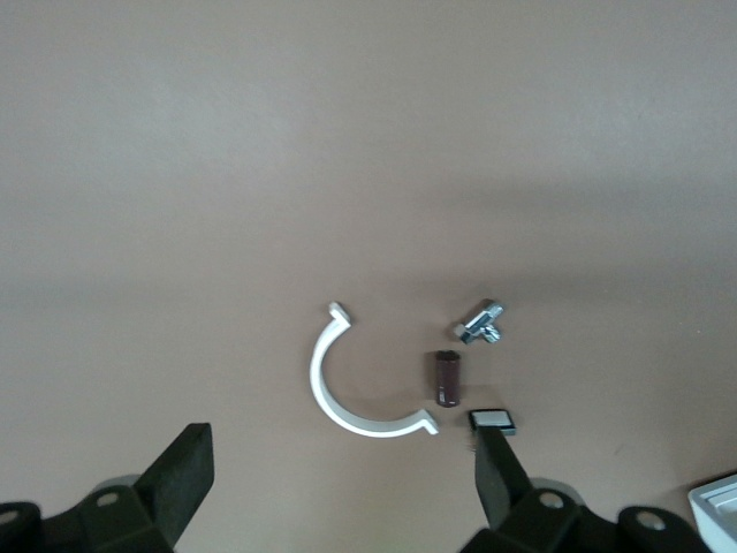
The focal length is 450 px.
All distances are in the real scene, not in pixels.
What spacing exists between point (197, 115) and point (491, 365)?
0.430 metres

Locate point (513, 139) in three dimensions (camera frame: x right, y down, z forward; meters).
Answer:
(0.148, -0.149, 0.467)

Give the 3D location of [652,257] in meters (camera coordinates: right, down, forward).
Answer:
(0.317, -0.027, 0.501)

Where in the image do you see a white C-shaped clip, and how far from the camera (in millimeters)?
(331, 408), 536 millimeters

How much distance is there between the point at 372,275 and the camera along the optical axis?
50.6 cm

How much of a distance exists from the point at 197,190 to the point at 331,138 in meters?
0.155

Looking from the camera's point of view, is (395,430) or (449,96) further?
(395,430)

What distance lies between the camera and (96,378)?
54.0 centimetres

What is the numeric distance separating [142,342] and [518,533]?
530 millimetres

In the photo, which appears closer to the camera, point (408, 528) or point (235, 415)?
point (235, 415)

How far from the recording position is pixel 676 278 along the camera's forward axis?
50.8 cm

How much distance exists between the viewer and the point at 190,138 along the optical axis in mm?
466

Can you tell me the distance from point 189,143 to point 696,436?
702 mm

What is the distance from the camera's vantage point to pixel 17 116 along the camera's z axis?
1.508 ft

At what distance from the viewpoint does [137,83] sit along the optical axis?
0.451m

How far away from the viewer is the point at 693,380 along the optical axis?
0.543 m

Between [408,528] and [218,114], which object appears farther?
[408,528]

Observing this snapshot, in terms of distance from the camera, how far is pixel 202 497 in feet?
0.468
